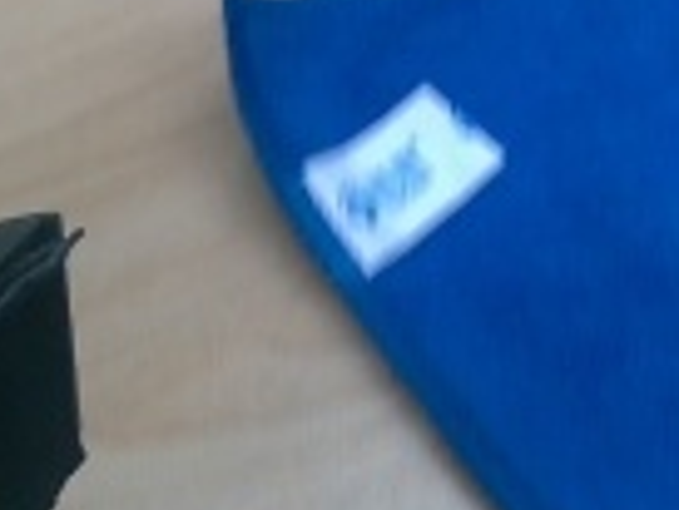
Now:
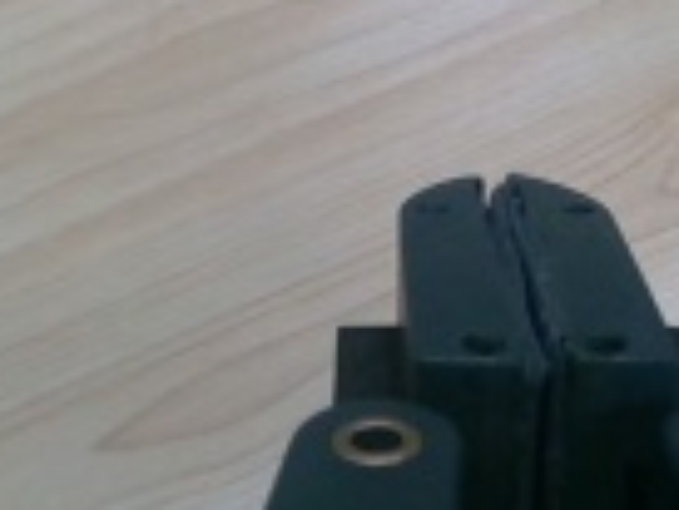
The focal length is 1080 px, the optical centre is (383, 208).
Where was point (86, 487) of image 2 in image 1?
out of view
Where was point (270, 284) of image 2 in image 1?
out of view
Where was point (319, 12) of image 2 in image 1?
out of view
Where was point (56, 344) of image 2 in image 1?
out of view
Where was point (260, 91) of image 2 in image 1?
out of view
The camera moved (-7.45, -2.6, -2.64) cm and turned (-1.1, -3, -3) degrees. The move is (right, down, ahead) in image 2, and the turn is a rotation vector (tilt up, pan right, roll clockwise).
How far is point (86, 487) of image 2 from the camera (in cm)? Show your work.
In image 1: out of view, so can't triangulate
Depth ~ 19.0 cm
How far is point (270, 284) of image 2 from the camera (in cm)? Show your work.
In image 1: out of view, so can't triangulate
Depth ~ 21.4 cm
